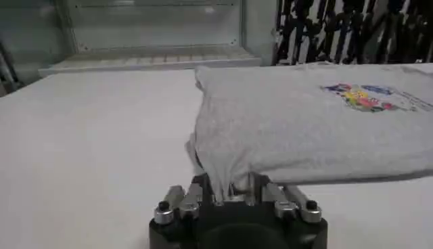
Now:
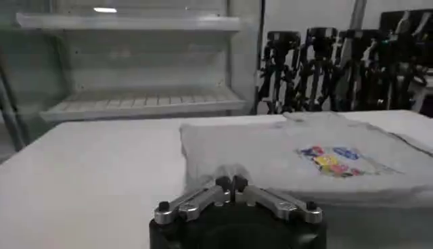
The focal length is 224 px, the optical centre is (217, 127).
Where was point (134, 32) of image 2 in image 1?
out of view
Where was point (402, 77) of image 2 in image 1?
out of view
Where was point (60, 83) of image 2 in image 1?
[61, 41]
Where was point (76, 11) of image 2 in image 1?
out of view
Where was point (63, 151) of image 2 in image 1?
[51, 98]
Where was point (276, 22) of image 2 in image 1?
out of view
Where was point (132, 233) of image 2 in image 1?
[119, 182]
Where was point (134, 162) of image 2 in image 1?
[131, 108]
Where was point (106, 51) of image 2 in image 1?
[108, 5]
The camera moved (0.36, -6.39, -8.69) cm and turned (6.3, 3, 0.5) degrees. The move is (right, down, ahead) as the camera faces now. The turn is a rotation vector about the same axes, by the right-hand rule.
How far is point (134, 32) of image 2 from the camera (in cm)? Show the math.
In image 1: out of view, so can't triangulate
Estimated depth: about 123.8 cm
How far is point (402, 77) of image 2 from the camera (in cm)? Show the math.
In image 1: out of view, so can't triangulate
Estimated depth: about 138.1 cm
